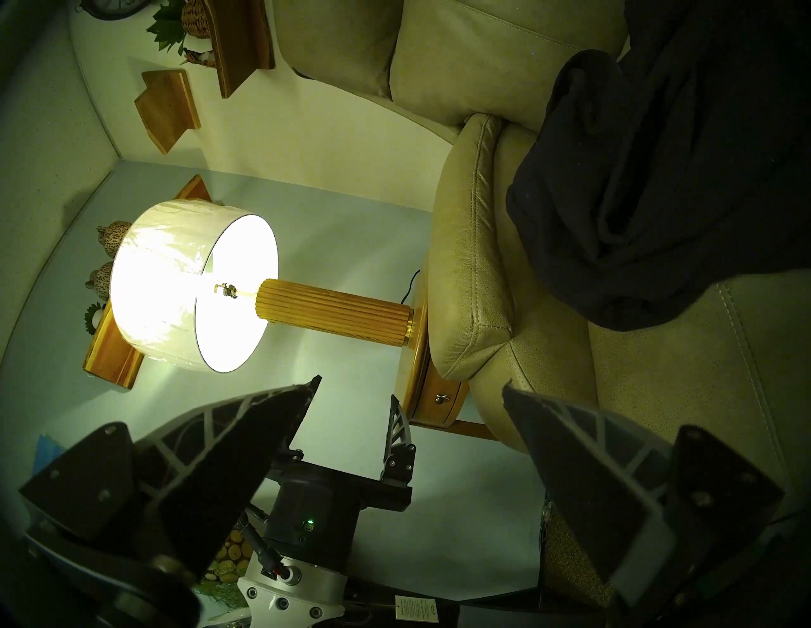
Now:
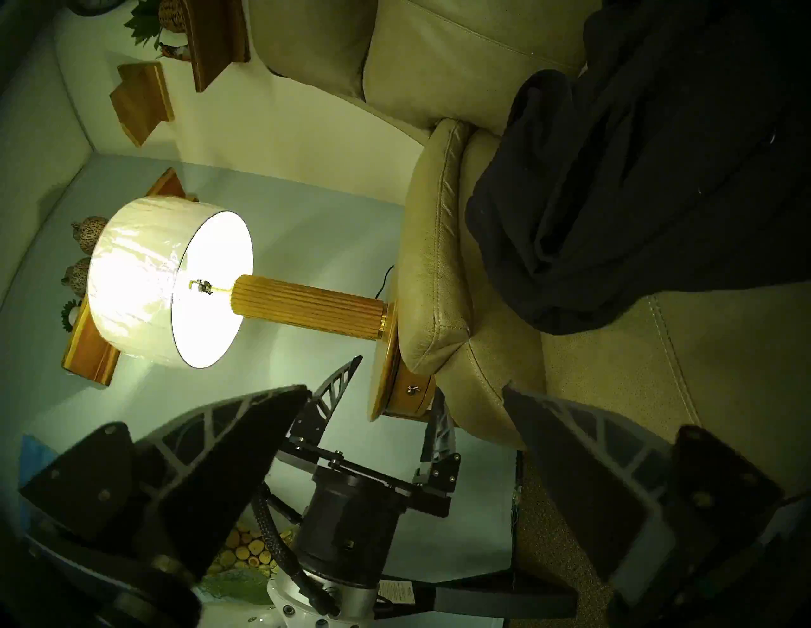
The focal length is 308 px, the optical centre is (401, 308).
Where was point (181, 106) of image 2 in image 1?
[206, 113]
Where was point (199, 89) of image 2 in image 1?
[225, 95]
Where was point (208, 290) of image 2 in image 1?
[233, 294]
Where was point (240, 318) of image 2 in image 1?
[264, 322]
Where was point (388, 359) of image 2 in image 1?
[415, 365]
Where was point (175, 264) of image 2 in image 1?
[200, 265]
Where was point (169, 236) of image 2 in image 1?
[194, 238]
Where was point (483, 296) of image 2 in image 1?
[525, 293]
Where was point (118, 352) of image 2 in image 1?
[142, 356]
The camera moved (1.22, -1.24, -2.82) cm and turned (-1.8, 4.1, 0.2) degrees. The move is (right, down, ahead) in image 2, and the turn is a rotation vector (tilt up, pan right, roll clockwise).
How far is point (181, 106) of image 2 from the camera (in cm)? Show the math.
Same point in image 1: (206, 113)
Lens distortion: too large to triangulate
Depth ≈ 116.3 cm
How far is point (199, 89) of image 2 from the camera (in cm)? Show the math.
Same point in image 1: (225, 95)
Lens distortion: too large to triangulate
Depth ≈ 85.6 cm
